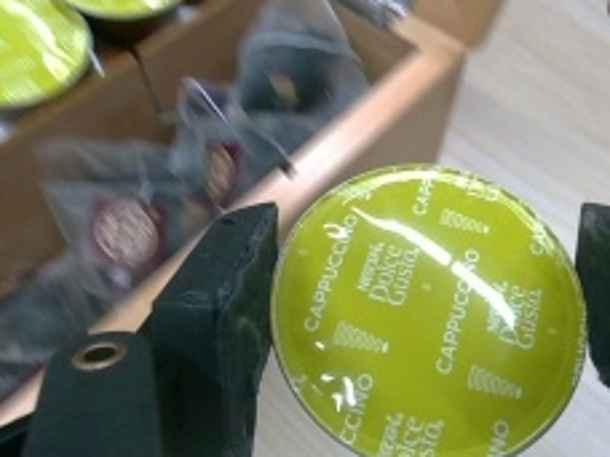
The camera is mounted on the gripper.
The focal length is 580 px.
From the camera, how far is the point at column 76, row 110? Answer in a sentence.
The distance from the camera to the point at column 76, row 110 comes out to 19.1 centimetres.
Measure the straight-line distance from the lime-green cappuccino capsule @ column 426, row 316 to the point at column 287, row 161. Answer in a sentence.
A string stretched from the lime-green cappuccino capsule @ column 426, row 316 to the point at column 287, row 161 would measure 10.3 centimetres.
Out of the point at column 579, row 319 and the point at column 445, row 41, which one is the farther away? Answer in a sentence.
From the camera's viewpoint, the farther of the point at column 579, row 319 and the point at column 445, row 41 is the point at column 445, row 41.
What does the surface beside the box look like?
It is a pale, light-coloured surface with a faint wood-like grain.
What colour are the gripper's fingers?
They are a very dark colour, close to black.
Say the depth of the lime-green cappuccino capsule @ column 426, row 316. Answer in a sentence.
From where the picture was taken, the lime-green cappuccino capsule @ column 426, row 316 is about 8.1 centimetres away.
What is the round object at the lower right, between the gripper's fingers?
It is a Nescafé Dolce Gusto cappuccino capsule.
